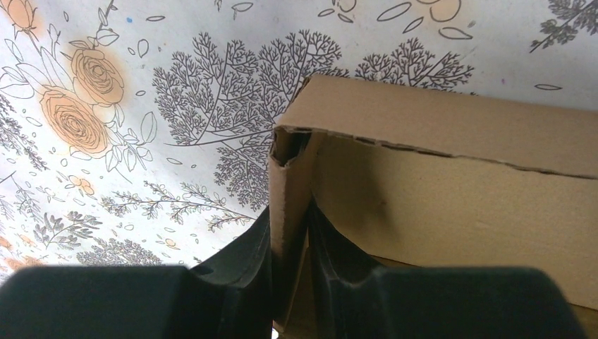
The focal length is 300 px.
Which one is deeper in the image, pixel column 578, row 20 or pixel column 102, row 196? pixel column 102, row 196
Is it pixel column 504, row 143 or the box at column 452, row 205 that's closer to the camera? pixel column 504, row 143
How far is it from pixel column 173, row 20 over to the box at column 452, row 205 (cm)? 13.1 centimetres
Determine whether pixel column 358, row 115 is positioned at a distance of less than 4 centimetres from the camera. nope
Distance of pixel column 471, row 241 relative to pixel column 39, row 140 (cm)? 24.2 centimetres
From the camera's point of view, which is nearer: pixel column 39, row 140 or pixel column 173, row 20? pixel column 173, row 20
